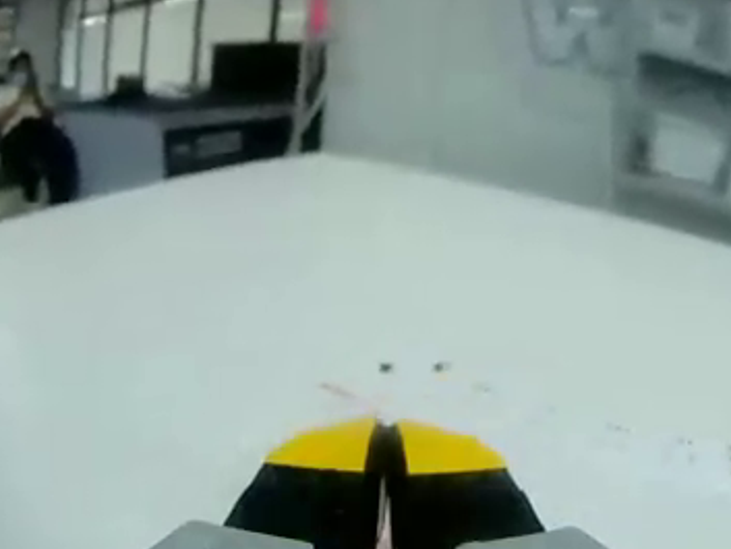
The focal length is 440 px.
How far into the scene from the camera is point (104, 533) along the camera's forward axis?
0.134 meters

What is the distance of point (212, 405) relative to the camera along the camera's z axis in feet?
0.726

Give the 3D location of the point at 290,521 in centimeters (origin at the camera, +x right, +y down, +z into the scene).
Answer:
(-1.3, 4.4, 6.9)

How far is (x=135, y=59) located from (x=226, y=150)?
2.864 m

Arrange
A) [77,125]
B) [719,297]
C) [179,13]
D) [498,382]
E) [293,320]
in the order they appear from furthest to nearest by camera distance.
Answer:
[179,13] > [77,125] > [719,297] > [293,320] > [498,382]

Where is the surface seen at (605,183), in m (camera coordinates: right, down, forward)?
(1.271, -0.452, 2.032)

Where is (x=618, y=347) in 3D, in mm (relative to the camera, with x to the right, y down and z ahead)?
(200, 63, 306)

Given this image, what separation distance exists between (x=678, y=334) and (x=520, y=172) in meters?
2.066

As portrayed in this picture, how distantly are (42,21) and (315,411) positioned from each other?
242.13 inches

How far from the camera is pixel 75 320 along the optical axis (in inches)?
10.46

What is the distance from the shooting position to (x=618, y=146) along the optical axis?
1.846 metres

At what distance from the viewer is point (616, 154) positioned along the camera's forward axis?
1.862 meters

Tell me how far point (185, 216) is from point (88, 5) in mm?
5520

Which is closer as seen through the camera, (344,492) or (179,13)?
(344,492)

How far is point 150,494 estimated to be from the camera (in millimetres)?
160

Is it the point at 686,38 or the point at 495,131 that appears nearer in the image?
the point at 686,38

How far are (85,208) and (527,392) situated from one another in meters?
0.540

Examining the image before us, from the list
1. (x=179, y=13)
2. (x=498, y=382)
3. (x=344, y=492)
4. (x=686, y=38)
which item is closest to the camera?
(x=344, y=492)

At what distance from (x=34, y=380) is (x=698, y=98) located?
2560mm

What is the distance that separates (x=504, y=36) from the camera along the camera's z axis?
2.027 meters

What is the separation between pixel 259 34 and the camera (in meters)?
3.119

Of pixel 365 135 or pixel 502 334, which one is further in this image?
pixel 365 135

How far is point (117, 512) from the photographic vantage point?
14.6 centimetres
